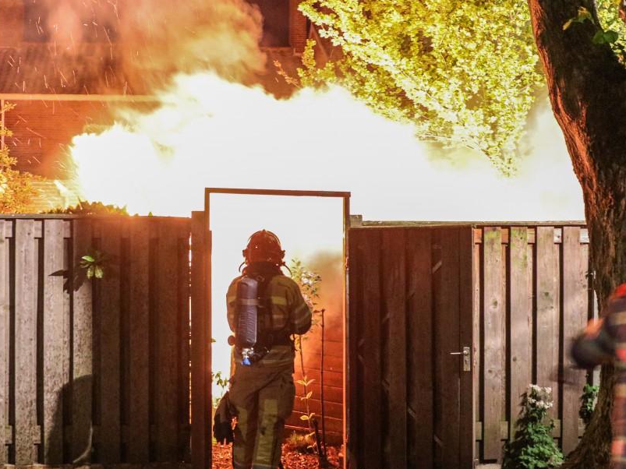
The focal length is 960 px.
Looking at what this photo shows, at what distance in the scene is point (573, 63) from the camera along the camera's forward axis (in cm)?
641

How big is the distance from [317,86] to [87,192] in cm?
747

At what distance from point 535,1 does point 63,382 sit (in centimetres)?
467

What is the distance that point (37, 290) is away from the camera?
780 cm

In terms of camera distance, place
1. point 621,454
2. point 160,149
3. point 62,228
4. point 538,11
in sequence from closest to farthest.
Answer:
1. point 621,454
2. point 538,11
3. point 62,228
4. point 160,149

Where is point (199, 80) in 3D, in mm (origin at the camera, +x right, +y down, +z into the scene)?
(-2169, -2935, 18372)

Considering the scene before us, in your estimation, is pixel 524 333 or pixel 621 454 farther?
pixel 524 333

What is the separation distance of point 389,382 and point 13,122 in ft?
80.6

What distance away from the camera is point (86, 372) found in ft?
25.6

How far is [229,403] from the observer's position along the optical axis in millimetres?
7441

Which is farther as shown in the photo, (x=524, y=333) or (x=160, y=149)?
(x=160, y=149)

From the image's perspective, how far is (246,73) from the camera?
90.7 feet

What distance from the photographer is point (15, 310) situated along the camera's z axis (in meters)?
7.74

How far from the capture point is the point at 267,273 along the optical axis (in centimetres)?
738

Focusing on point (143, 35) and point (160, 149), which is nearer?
point (160, 149)

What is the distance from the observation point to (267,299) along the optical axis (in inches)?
288

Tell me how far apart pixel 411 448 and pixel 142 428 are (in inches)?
89.7

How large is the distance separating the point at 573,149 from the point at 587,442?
2.00 metres

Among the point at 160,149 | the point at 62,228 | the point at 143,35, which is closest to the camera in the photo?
the point at 62,228

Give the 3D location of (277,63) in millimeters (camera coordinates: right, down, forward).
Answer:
(-857, -4185, 23551)

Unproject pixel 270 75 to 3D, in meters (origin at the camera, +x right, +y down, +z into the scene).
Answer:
(-1.32, -4.88, 29.63)

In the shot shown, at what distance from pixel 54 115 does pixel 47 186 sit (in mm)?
4418

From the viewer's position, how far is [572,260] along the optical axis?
28.9 ft
